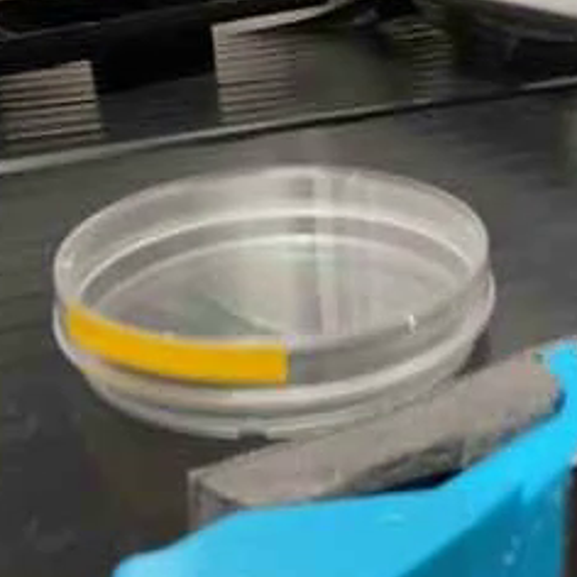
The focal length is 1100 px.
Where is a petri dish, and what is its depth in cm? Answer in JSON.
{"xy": [272, 299], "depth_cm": 25.0}
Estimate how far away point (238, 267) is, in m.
0.263
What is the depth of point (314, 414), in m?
0.203
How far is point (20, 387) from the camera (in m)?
0.226
